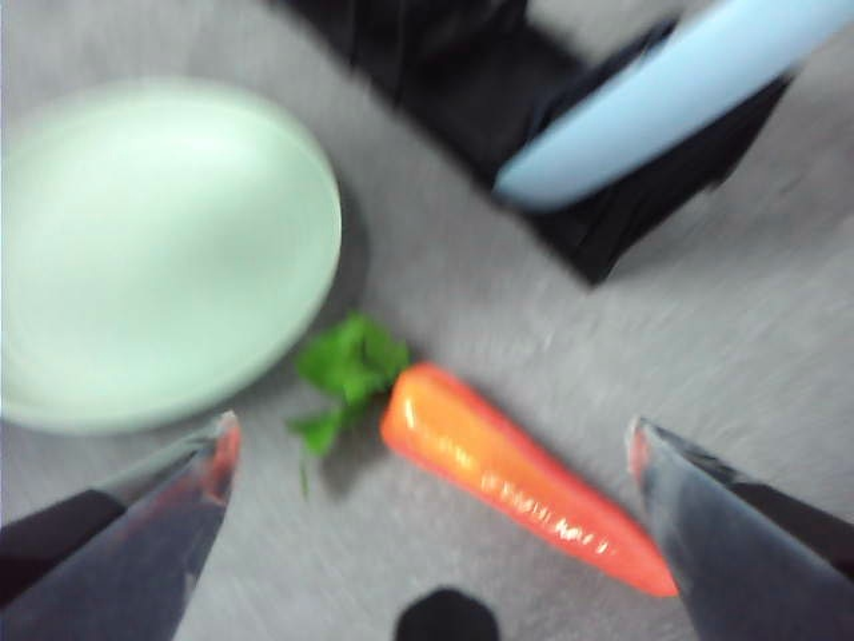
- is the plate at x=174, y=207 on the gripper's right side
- No
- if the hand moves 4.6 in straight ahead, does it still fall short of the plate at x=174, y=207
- Yes
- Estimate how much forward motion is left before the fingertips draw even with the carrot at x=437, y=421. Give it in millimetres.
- 96 mm
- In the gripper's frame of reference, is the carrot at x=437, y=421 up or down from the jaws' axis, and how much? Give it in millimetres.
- Down by 54 mm
